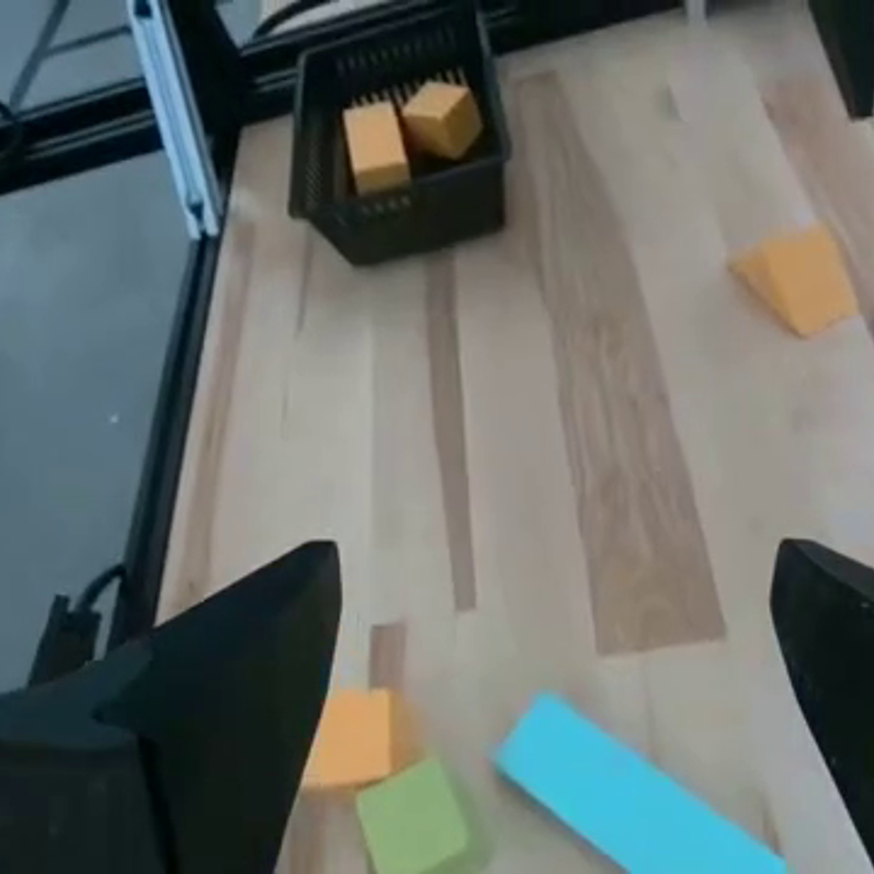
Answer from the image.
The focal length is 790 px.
In tool terms, how much left/right and up/down until the tool tip points at the light green block at pixel (423, 836)? No need to be exact. Don't use digits.
Answer:
three centimetres left; fourteen centimetres down
fingertips to the light green block at pixel (423, 836), forward component along the gripper's axis only? No need to be exact. Don't use digits.
Answer:
eight centimetres
